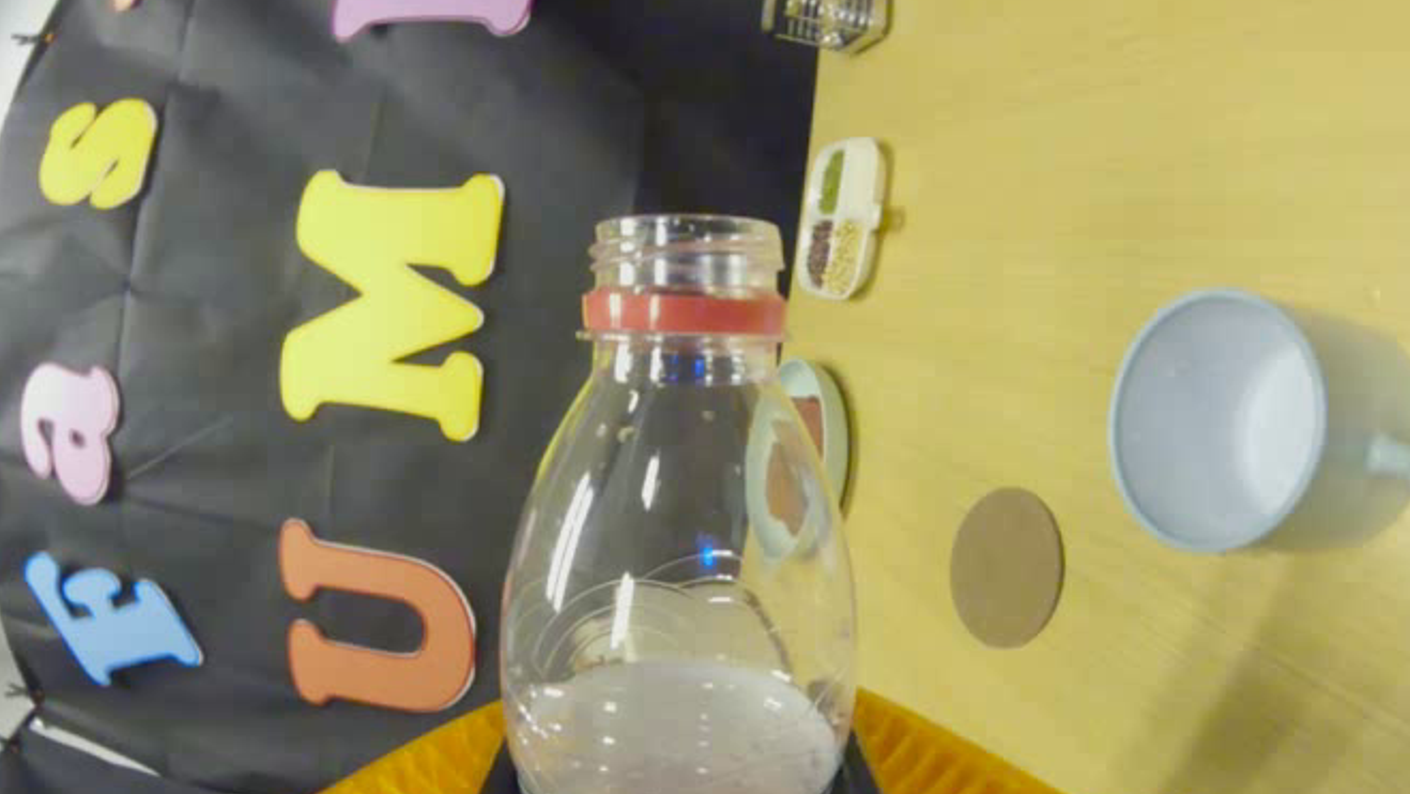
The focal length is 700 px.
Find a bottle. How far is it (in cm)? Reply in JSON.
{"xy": [677, 593], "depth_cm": 9.2}
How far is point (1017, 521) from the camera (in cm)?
35.2
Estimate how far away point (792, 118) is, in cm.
77.9
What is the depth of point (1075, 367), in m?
0.32
